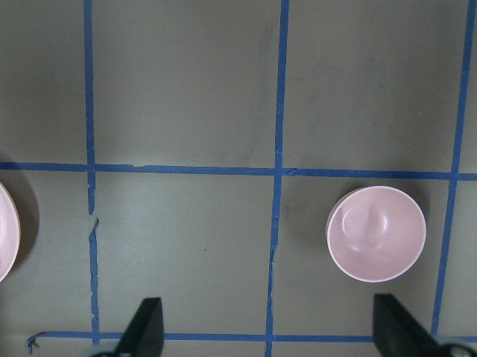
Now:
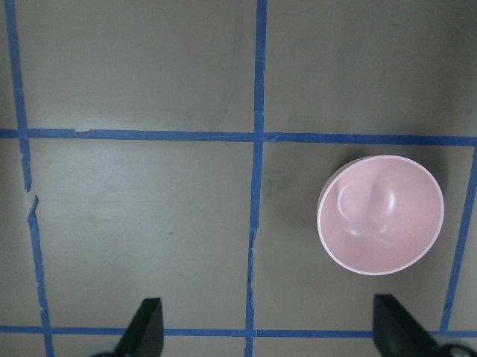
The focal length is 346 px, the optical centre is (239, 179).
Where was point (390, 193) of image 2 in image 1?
[384, 217]
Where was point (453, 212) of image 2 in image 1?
[435, 233]
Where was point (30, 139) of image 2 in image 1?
[96, 172]
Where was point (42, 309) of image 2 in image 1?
[94, 316]
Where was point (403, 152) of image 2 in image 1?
[393, 184]
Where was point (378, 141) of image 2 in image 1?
[373, 175]
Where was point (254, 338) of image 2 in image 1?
[273, 343]
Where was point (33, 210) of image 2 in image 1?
[93, 230]
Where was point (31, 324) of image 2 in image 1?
[83, 330]
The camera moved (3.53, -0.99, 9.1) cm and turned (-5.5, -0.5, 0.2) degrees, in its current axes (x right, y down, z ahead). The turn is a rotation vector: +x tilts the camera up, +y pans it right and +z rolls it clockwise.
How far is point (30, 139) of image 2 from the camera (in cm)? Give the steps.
Match in image 1: (96, 172)
Lens distortion: small
Corrected for the turn = (96, 172) rotated by (5.5, 0.5, -0.2) degrees = (99, 139)
Disparity in x = 99 - 30 = 69 px
Pixels from centre = 99 - 239 = -140 px
Depth = (focal length * move right - pixels from centre * move ahead) / disparity = (346 * 3.53 - (-140) * 9.1) / 69 = (1221.38 - (-1274)) / 69 = 2495.38 / 69 = 36.2 cm
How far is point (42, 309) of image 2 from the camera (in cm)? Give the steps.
Match in image 1: (94, 316)
Lens distortion: small
Corrected for the turn = (94, 316) rotated by (5.5, 0.5, -0.2) degrees = (103, 279)
Disparity in x = 103 - 42 = 61 px
Pixels from centre = 103 - 239 = -136 px
Depth = (focal length * move right - pixels from centre * move ahead) / disparity = (346 * 3.53 - (-136) * 9.1) / 61 = (1221.38 - (-1237.6)) / 61 = 2458.98 / 61 = 40.3 cm
